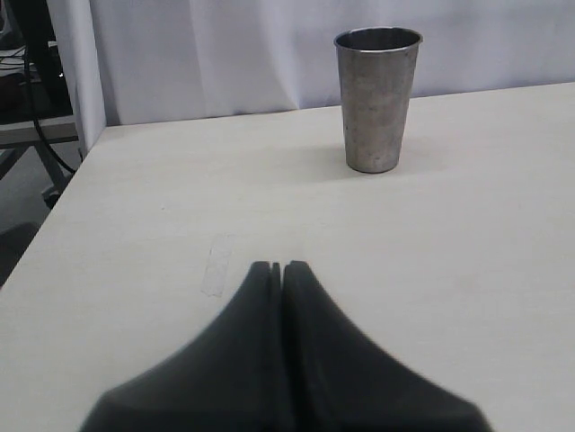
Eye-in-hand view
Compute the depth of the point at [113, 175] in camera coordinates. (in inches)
22 inches
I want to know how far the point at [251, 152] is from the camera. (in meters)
0.58 meters
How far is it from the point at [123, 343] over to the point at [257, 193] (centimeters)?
21 centimeters
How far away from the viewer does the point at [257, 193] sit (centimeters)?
49 centimeters
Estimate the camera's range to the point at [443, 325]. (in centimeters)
32 centimeters
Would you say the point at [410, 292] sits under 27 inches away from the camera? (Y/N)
Y
